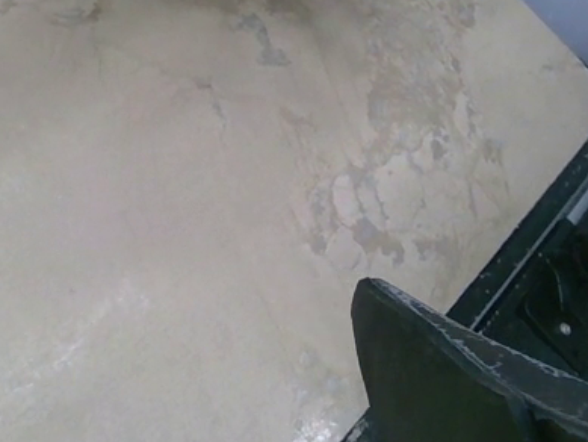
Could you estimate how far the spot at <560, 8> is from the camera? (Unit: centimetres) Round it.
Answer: 79
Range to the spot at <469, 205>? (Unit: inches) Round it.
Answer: 23
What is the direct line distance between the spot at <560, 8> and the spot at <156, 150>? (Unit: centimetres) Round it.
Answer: 55
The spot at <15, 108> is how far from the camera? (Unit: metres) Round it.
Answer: 0.42
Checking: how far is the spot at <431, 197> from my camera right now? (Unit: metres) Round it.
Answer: 0.58
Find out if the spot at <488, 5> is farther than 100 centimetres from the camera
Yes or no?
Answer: No.
